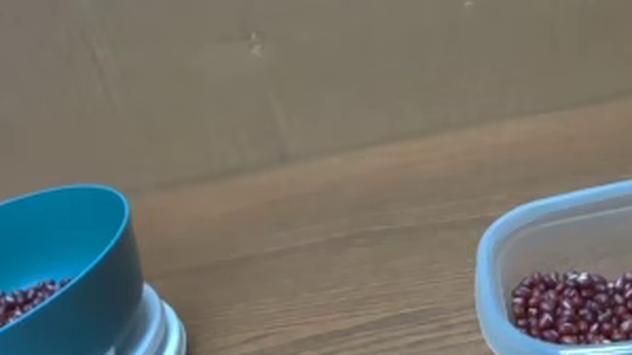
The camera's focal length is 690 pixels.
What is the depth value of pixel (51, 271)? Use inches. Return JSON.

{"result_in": 18}

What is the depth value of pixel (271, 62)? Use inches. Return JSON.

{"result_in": 25}

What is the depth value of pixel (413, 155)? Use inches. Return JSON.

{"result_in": 24}

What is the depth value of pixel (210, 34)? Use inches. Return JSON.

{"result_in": 24}

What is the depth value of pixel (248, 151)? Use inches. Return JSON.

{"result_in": 26}

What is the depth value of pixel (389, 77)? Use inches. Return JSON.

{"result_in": 24}

